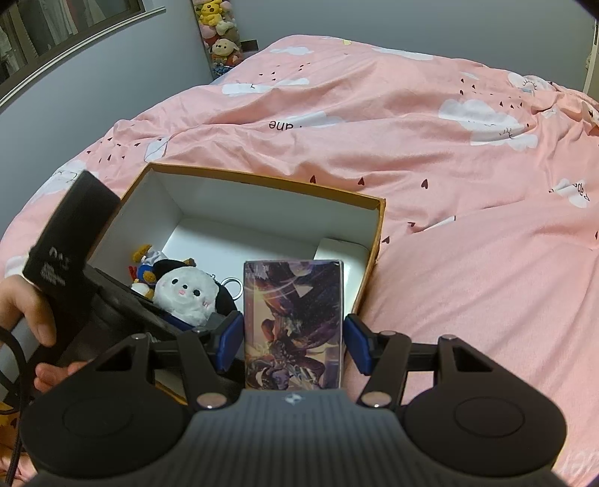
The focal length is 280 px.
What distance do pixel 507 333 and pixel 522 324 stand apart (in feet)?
0.05

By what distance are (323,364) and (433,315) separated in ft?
0.40

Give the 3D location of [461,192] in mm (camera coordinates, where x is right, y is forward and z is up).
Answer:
(236, 341, 85)

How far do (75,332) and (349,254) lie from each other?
267mm

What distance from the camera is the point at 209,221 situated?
39.1 cm

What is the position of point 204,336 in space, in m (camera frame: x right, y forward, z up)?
(-0.033, 0.097, -0.031)

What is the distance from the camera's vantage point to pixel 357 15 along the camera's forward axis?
1.22m

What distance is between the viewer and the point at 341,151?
396 mm

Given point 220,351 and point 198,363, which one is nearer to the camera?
point 198,363

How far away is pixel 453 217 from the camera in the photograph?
0.32 m

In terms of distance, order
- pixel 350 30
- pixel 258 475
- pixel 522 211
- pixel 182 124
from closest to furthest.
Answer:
pixel 258 475 < pixel 522 211 < pixel 182 124 < pixel 350 30

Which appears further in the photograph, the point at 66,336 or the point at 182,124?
the point at 182,124

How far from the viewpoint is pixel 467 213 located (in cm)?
32.3

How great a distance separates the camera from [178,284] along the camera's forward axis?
0.28 meters

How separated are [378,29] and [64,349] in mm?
1931

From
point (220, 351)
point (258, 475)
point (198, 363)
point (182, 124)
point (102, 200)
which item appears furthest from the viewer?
point (182, 124)

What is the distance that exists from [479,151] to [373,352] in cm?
46.4

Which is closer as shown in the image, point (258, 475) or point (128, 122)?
point (258, 475)

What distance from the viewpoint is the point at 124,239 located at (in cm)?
31.2

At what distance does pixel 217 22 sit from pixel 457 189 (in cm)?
192.5

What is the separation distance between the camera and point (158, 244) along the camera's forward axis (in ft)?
1.23

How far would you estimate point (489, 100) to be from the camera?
438 mm

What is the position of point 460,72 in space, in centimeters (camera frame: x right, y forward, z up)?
(40.3, 48.8, 43.7)
